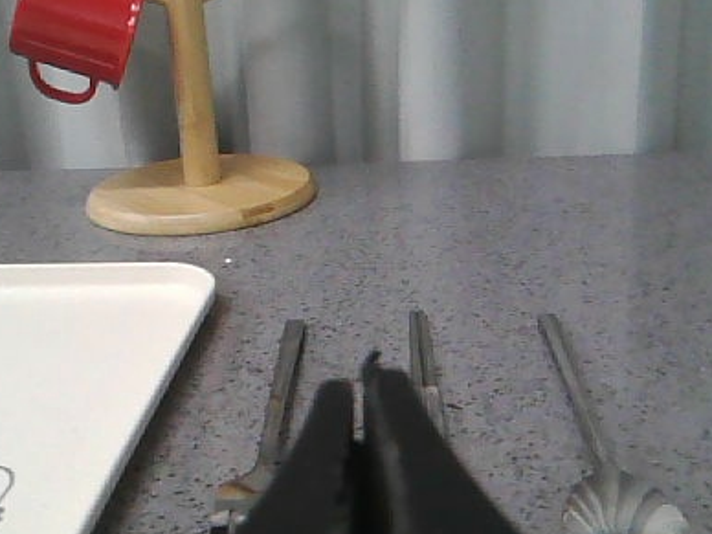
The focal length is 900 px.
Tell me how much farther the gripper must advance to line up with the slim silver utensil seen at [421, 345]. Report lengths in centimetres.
about 24.6 cm

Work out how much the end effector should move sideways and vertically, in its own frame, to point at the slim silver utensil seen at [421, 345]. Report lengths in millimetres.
right: 27 mm, down: 127 mm

